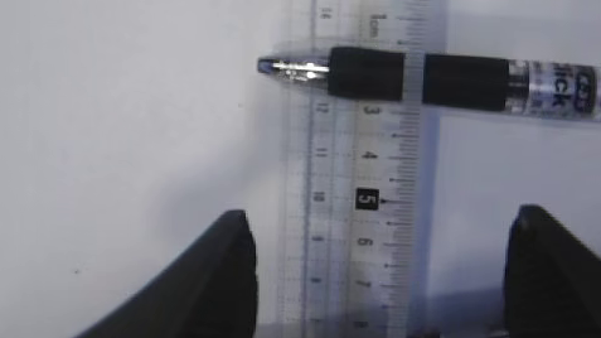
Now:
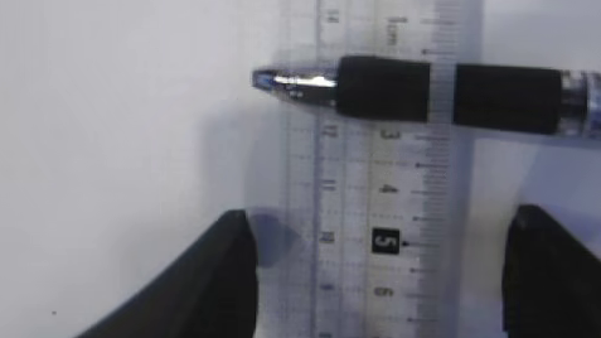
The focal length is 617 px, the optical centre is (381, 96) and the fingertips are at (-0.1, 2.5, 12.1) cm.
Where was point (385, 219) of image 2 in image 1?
[367, 180]
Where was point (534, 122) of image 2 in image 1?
[487, 101]
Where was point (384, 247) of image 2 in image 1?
[366, 204]
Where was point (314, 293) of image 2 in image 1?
[307, 244]
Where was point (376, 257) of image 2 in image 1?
[359, 213]
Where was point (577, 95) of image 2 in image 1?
[521, 79]
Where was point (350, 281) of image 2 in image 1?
[338, 233]
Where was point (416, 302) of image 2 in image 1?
[391, 250]
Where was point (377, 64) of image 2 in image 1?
[361, 54]
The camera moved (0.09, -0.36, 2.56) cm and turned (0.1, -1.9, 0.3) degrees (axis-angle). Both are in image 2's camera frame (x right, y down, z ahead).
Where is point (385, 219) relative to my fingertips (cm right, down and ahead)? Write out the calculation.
Match in image 1: (367, 180)
Lens distortion: small
Without the rotation = (367, 180) rotated by (-0.1, 1.9, -0.3) degrees = (388, 181)
Parallax in y = 181 - 219 = -38 px
Pixels from centre = 181 - 96 = 85 px
Depth = (focal length × move down - pixels from centre × move ahead) / parallax = (617 × (-0.36) - 85 × 2.56) / (-38) = (-222.12 - 217.6) / (-38) = -439.72 / (-38) = 11.6 cm
Right of the camera = (x - centre x) × depth / focal length = (385 - 381) × 11.6 / 617 = 0.1 cm
Down from the camera = (y - centre y) × depth / focal length = (219 - 96) × 11.6 / 617 = 2.3 cm
From the fingertips = (right, down, depth) - fingertips = (0.1, 2.3, 11.6) - (-0.1, 2.5, 12.1) = (0.2, -0.2, -0.5) cm
Is that point where the fingertips would close? yes
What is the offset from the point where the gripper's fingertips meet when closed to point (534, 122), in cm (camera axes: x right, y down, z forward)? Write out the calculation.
Match in image 1: (487, 101)
Lens distortion: small
Without the rotation = (487, 101) rotated by (-0.1, 1.9, -0.3) degrees = (508, 101)
Parallax in x = 508 - 534 = -26 px
Pixels from centre = 508 - 381 = 127 px
Depth = (focal length × move right - pixels from centre × move ahead) / parallax = (617 × 0.09 - 127 × 2.56) / (-26) = (55.53 - 325.12) / (-26) = -269.59 / (-26) = 10.4 cm
Right of the camera = (x - centre x) × depth / focal length = (534 - 381) × 10.4 / 617 = 2.6 cm
Down from the camera = (y - centre y) × depth / focal length = (122 - 96) × 10.4 / 617 = 0.4 cm
From the fingertips = (right, down, depth) - fingertips = (2.6, 0.4, 10.4) - (-0.1, 2.5, 12.1) = (2.7, -2.1, -1.7) cm
Is that point where the fingertips would close? no
